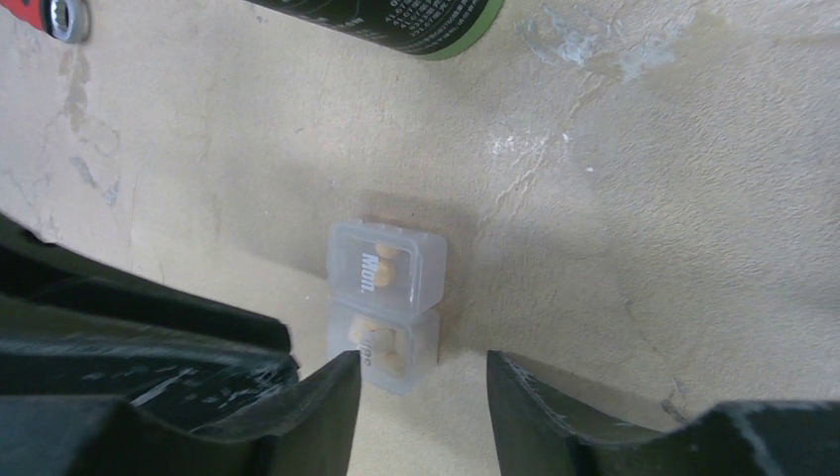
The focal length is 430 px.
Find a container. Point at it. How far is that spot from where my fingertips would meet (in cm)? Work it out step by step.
Where the fingertips would meet: pixel (420, 349), depth ≈ 14.6 cm
Container: pixel (394, 341), depth ≈ 15.2 cm
Ahead = object depth - fingertip depth = 15.2 - 14.6 = 0.6 cm
Right of the fingertips ≈ -0.9 cm
Down from the fingertips ≈ -0.2 cm
Straight-line distance = sqrt(ahead^2 + right^2 + down^2) = sqrt(0.6^2 + (-0.9)^2 + (-0.2)^2) = 1.1 cm
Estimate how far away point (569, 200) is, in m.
0.13
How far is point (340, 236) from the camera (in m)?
0.15
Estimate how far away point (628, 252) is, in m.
0.12
